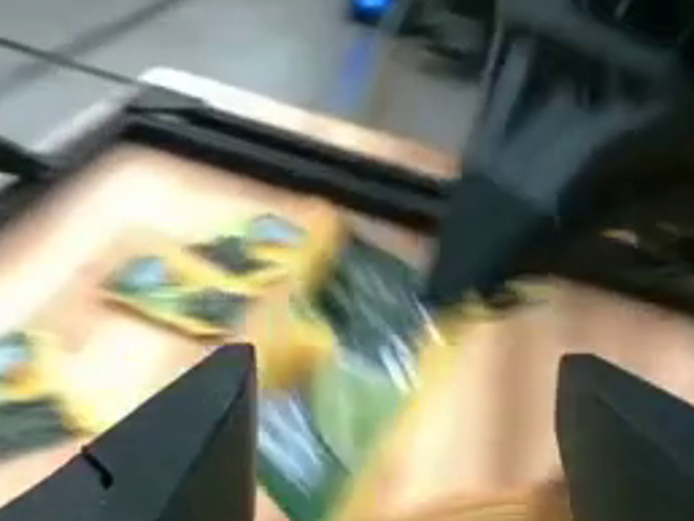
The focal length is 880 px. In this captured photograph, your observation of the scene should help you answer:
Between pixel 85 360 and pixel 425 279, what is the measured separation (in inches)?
11.04

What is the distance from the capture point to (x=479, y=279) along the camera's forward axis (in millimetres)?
218

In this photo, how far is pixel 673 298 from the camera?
660mm

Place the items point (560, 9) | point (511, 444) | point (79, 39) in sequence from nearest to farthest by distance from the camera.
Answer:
point (560, 9), point (511, 444), point (79, 39)

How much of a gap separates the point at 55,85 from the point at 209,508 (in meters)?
3.04

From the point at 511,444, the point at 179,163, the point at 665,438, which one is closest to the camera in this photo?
the point at 665,438

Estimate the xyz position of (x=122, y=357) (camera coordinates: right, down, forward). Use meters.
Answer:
(-0.118, 0.051, 0.461)

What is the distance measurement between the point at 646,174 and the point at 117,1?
3.92 metres

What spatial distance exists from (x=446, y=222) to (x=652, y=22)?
69mm

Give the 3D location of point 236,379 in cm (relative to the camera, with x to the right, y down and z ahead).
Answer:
(-1.2, 1.3, 9.5)

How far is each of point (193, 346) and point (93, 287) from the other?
2.93 inches

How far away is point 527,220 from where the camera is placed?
21.3cm

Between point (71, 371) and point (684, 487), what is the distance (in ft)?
1.33

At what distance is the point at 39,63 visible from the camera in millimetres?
3018

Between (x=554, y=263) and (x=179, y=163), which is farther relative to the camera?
(x=179, y=163)

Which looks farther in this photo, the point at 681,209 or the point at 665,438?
the point at 681,209

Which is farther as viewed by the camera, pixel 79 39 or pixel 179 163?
pixel 79 39

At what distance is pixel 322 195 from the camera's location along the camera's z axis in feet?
2.23

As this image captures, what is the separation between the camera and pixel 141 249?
554 mm

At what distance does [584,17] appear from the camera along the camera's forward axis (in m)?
0.20

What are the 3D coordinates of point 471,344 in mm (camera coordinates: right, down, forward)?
(78, 53, 558)

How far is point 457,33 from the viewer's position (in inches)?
39.42

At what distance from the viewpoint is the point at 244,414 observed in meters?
0.09
